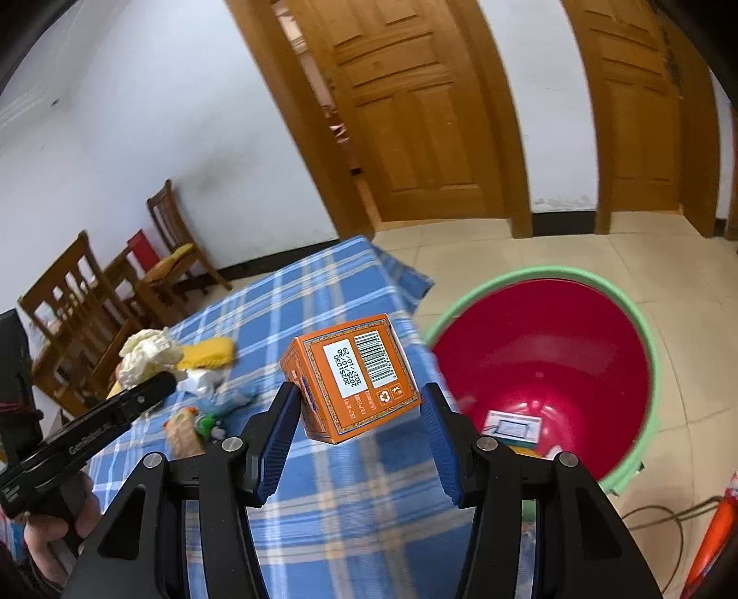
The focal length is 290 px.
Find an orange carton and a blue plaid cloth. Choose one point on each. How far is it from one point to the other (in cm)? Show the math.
Orange carton: at (352, 373), depth: about 10.8 cm
Blue plaid cloth: at (360, 516), depth: about 15.2 cm
Gap across the image: about 10.8 cm
Depth gap = 15.2 - 10.8 = 4.4 cm
Straight-line distance = sqrt(gap across the image^2 + depth gap^2) = sqrt(10.8^2 + 4.4^2) = 11.7 cm
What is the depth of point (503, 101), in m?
0.762
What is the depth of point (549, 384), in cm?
36.6
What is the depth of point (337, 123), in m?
1.415
